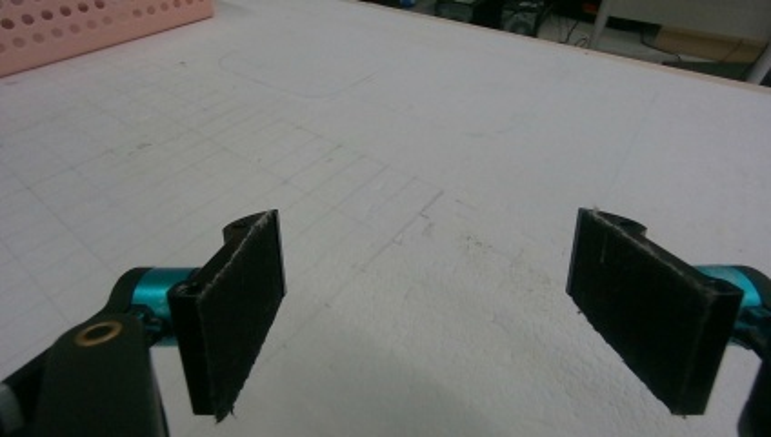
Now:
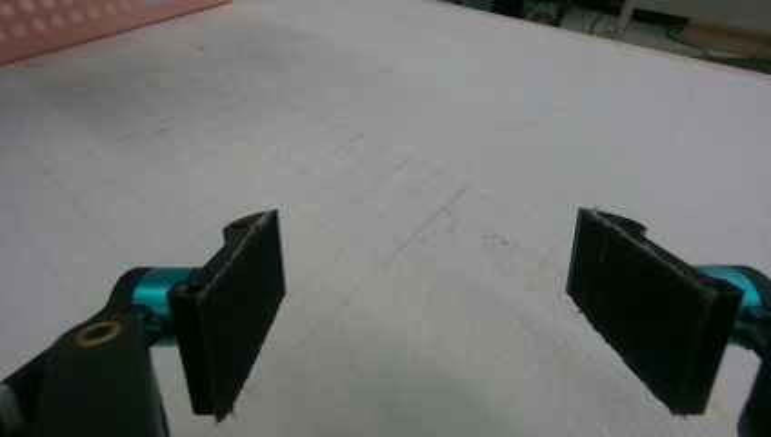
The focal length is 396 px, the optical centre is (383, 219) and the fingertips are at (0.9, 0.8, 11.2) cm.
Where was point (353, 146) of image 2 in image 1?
[333, 155]
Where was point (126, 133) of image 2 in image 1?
[109, 149]
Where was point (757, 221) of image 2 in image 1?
[714, 216]
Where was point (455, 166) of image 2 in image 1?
[431, 172]
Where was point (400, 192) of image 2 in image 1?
[379, 198]
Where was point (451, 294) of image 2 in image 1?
[428, 294]
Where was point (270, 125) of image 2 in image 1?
[251, 137]
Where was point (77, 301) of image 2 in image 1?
[62, 314]
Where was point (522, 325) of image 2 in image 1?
[495, 320]
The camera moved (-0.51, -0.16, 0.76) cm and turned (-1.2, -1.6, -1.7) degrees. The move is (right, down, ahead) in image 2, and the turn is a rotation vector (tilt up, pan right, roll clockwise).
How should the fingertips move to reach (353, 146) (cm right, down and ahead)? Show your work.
In image 1: (333, 155)
Lens distortion: small
With the camera's turn undone = (333, 155) rotated by (1.2, 1.6, 1.7) degrees = (346, 145)
Shift in x = 346 - 353 = -7 px, too small to triangulate
Depth ~ 24.1 cm
Right of the camera = (x - centre x) * depth / focal length = (353 - 383) * 24.1 / 396 = -1.8 cm
Down from the camera = (y - centre y) * depth / focal length = (146 - 219) * 24.1 / 396 = -4.4 cm
From the fingertips = (right, down, depth) - fingertips = (-1.8, -4.4, 24.1) - (0.9, 0.8, 11.2) = (-2.7, -5.2, 12.9) cm
Between the fingers? no
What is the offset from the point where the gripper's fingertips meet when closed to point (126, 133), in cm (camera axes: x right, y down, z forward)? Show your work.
In image 1: (109, 149)
Lens distortion: small
With the camera's turn undone = (109, 149) rotated by (1.2, 1.6, 1.7) degrees = (126, 134)
Shift in y = 134 - 133 = 1 px, too small to triangulate
Depth ~ 25.4 cm
Right of the camera ~ -16.7 cm
Down from the camera ~ -5.6 cm
From the fingertips = (right, down, depth) - fingertips = (-16.7, -5.6, 25.4) - (0.9, 0.8, 11.2) = (-17.6, -6.4, 14.2) cm
Between the fingers? no
